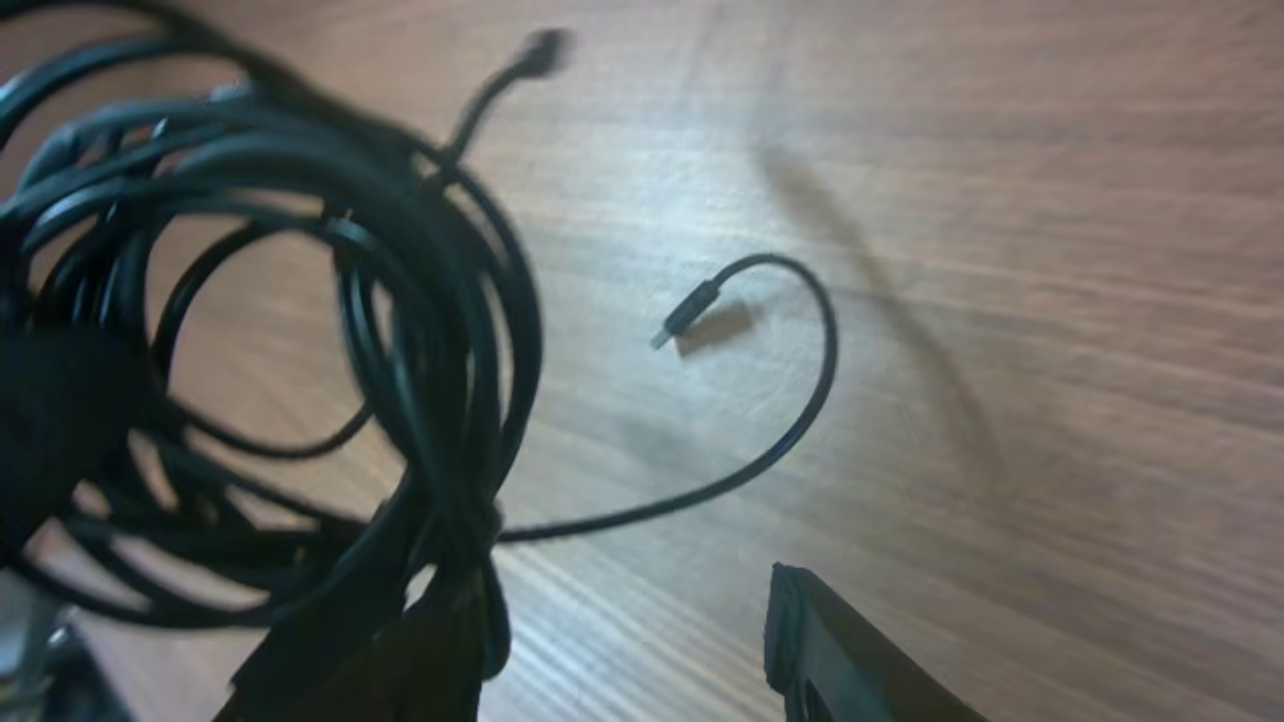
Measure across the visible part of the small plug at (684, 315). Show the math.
Real size: about 3.5 cm
Edges: (653, 347), (716, 284)
Size in pixels = sqrt((716 - 653)^2 + (347 - 284)^2) = 89 px
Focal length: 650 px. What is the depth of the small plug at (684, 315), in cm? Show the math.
Distance from the camera = focal length * real size / size in pixels = 650 * 3.5 / 89 = 25.6 cm
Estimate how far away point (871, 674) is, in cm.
6.3
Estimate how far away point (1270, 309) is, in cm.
15.6
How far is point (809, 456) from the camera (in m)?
0.215
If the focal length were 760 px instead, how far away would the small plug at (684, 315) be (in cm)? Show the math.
Distance from the camera = focal length * real size / size in pixels = 760 * 3.5 / 89 = 29.9 cm
